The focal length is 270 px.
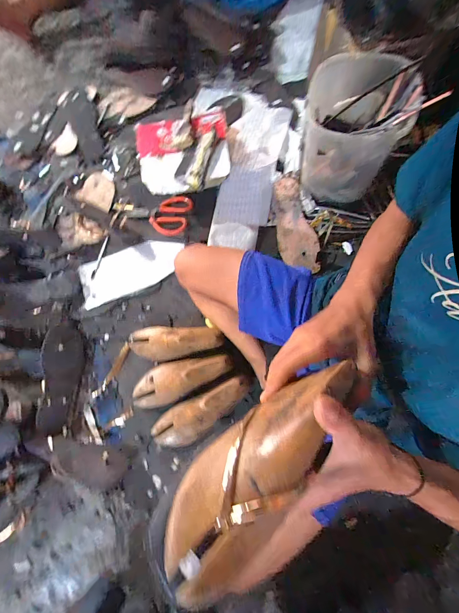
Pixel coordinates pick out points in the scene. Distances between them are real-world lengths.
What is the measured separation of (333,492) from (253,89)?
1012 millimetres

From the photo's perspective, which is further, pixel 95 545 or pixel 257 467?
pixel 95 545

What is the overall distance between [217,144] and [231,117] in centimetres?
20.6

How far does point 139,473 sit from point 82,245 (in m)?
0.59

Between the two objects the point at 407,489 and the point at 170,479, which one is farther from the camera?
the point at 170,479

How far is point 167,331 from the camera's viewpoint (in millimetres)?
634

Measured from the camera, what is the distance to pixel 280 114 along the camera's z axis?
0.78 m

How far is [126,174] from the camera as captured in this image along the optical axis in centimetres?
82.2

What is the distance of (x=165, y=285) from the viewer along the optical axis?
69.7cm

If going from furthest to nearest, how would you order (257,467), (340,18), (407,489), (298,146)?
(298,146)
(340,18)
(407,489)
(257,467)

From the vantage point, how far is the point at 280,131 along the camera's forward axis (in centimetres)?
76.7

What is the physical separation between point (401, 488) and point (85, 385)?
2.177ft

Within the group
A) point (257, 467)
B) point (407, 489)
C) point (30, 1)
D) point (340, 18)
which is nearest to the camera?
point (257, 467)

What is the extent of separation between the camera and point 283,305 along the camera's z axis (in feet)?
1.71

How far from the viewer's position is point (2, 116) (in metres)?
0.89

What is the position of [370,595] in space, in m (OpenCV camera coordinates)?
(0.257, 0.526, 0.494)

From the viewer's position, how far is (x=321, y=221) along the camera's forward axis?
0.69 metres

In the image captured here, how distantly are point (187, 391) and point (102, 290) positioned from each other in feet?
1.13

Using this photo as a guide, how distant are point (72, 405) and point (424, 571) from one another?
805 mm

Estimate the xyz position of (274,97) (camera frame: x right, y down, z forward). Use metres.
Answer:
(0.133, -0.618, 0.805)

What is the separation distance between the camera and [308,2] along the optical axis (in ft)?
2.88

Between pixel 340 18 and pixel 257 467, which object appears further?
pixel 340 18

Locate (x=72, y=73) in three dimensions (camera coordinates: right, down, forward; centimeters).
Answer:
(-54.1, -80.2, 93.5)
